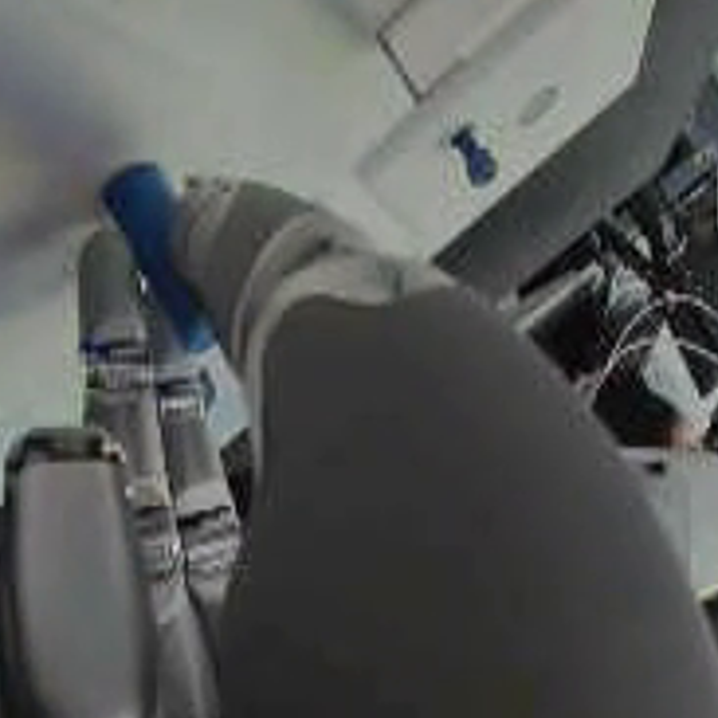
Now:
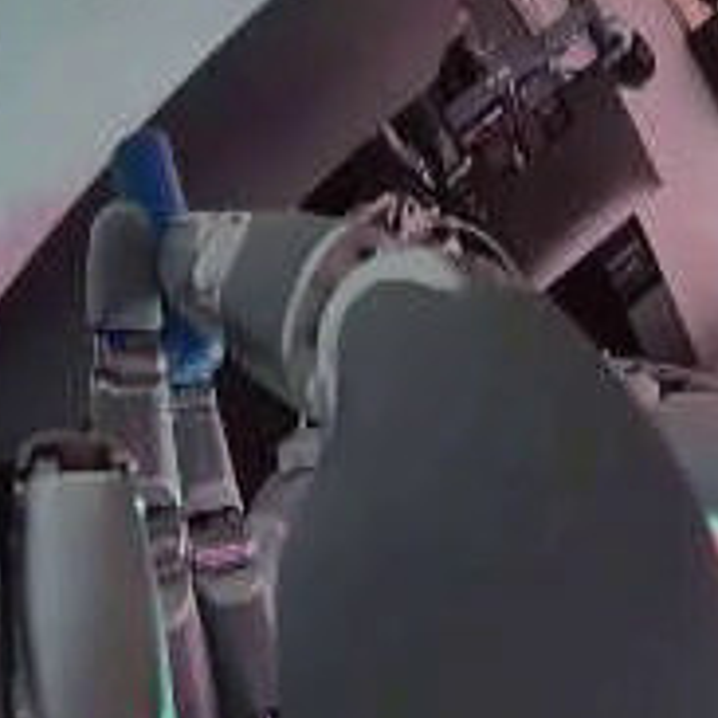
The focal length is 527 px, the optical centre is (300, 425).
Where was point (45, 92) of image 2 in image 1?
[470, 181]
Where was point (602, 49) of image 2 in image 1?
out of view
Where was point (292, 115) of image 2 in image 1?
[567, 201]
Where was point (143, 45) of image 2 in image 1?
[520, 157]
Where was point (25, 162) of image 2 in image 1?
[438, 223]
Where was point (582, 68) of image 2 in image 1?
out of view
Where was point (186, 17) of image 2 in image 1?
[545, 141]
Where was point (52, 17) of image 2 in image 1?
[496, 141]
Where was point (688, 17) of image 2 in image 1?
out of view
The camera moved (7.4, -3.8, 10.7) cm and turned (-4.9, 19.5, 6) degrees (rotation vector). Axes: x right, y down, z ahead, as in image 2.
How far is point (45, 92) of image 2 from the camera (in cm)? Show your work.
Same point in image 1: (470, 181)
Lens distortion: too large to triangulate
Estimated depth ≈ 15.1 cm
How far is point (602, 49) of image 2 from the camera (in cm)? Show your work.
Same point in image 1: out of view, so can't triangulate
Estimated depth ≈ 109.6 cm
